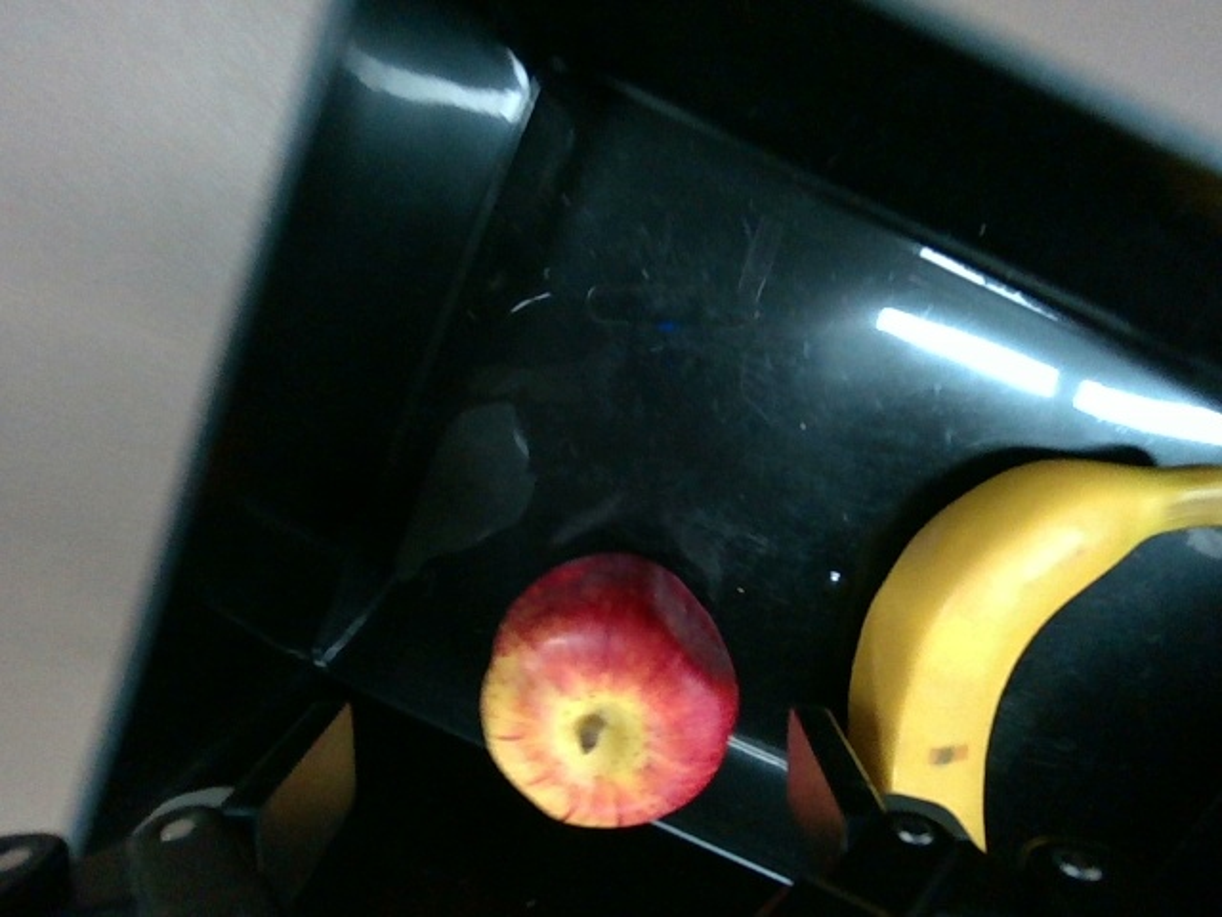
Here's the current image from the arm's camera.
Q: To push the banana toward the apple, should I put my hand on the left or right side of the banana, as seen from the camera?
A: Right
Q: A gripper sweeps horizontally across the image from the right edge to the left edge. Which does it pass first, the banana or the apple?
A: The banana
